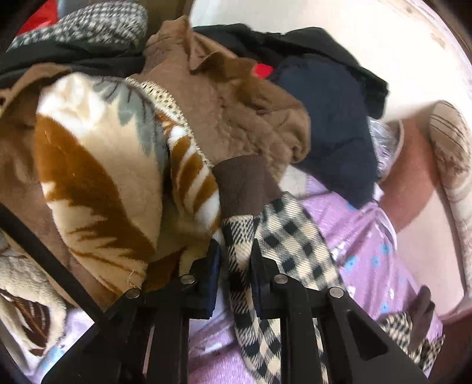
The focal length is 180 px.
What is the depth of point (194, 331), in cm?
9.9
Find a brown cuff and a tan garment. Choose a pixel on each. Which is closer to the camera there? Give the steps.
Brown cuff: pixel (246, 184), depth ≈ 12.1 cm
Tan garment: pixel (236, 113), depth ≈ 16.6 cm
Depths: 12.1 < 16.6
Closer to the camera: brown cuff
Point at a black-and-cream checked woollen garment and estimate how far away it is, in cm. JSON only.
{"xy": [287, 236], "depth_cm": 16.2}
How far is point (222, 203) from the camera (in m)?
0.11
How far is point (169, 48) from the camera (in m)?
0.16
